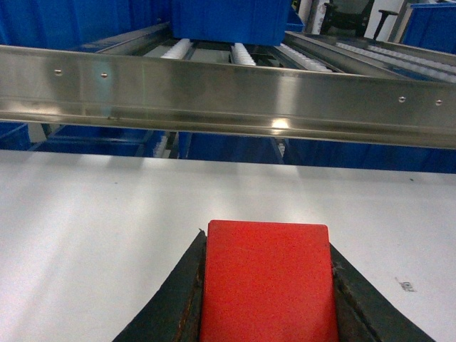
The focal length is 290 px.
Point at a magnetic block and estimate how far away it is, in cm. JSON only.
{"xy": [267, 281], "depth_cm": 7.7}
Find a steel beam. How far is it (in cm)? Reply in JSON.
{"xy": [228, 96], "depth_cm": 39.7}
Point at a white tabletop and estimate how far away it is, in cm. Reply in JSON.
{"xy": [93, 236], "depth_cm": 36.3}
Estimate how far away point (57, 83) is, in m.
0.373
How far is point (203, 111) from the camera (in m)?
0.410
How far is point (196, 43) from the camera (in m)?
0.842
